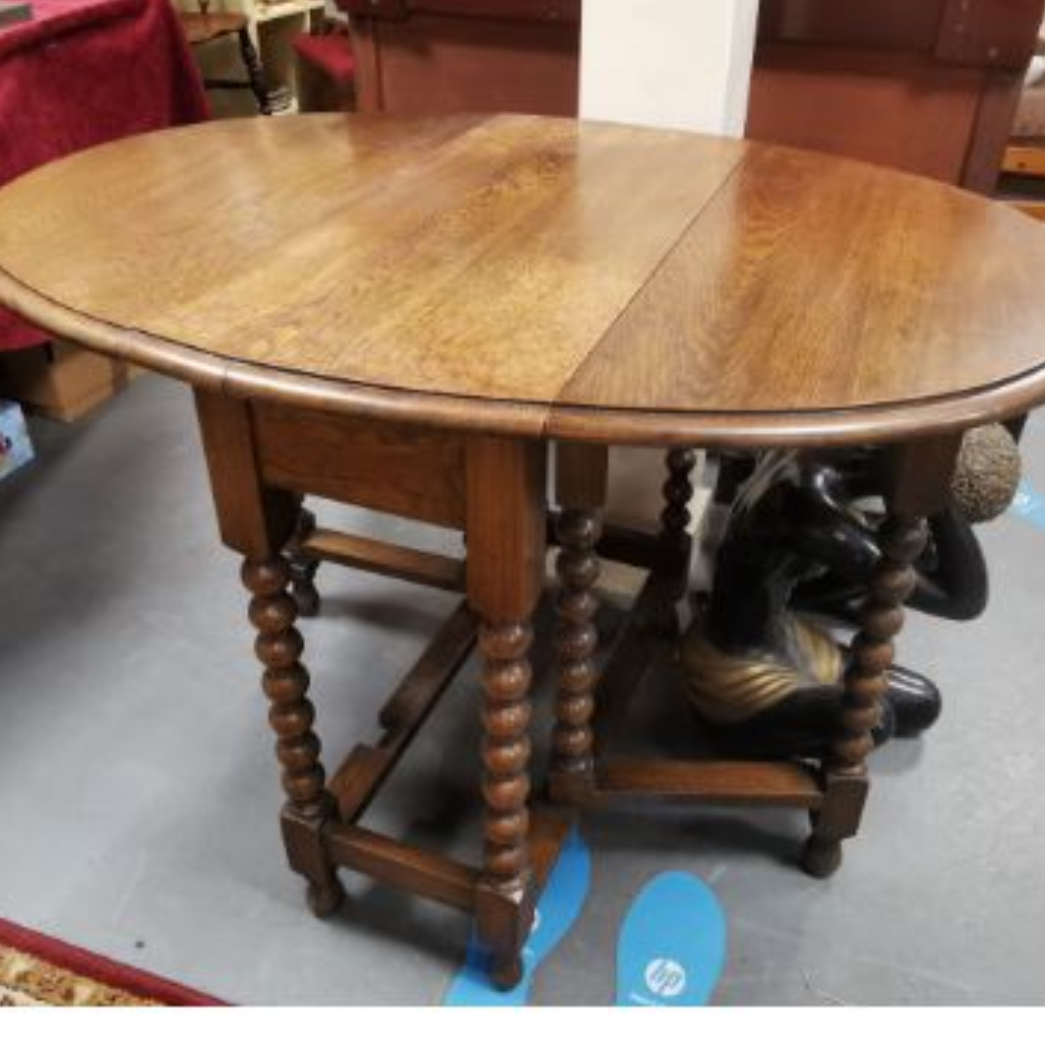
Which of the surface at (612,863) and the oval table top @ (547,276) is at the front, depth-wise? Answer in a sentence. Comparing the surface at (612,863) with the oval table top @ (547,276), the nearer to the camera is the oval table top @ (547,276).
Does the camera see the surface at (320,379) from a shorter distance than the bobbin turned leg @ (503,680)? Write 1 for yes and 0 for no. 1
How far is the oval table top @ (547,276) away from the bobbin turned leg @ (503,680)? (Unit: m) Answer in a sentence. From the oval table top @ (547,276) to the bobbin turned leg @ (503,680) it is 0.46 meters.
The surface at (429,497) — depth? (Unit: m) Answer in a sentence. From where the picture was taken, the surface at (429,497) is about 1.41 meters away.
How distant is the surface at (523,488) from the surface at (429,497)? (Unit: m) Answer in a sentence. Going straight from the surface at (429,497) to the surface at (523,488) covers 0.11 meters.
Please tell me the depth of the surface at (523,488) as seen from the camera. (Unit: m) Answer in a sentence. From the viewpoint of this photo, the surface at (523,488) is 1.37 meters away.
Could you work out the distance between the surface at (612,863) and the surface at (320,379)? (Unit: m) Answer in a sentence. The actual distance between the surface at (612,863) and the surface at (320,379) is close to 0.97 meters.
